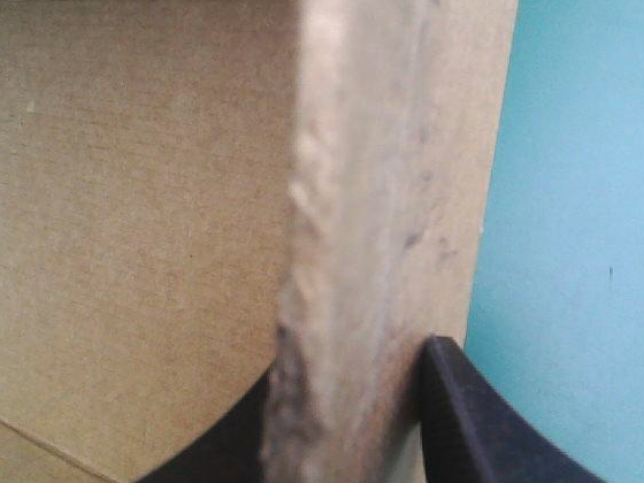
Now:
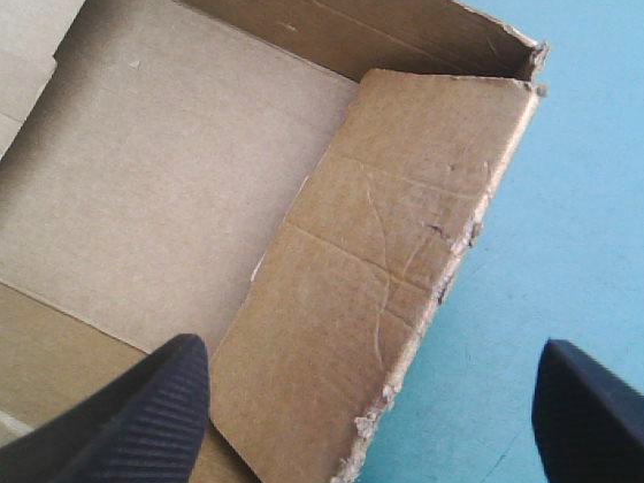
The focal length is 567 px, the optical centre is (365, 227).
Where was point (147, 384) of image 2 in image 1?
on the gripper
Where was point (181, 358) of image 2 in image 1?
on the gripper
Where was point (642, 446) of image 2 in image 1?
on the gripper
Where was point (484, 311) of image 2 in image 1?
hidden
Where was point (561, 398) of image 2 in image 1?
on the gripper
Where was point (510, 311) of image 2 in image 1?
hidden
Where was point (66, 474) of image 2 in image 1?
on the gripper
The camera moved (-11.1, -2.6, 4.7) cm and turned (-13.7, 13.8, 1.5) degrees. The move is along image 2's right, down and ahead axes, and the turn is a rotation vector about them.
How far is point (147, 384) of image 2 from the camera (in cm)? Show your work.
Match in image 1: it moves with the camera, so can't triangulate
Depth ≈ 9.4 cm
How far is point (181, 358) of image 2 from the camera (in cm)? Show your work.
Match in image 1: it moves with the camera, so can't triangulate
Depth ≈ 10.5 cm
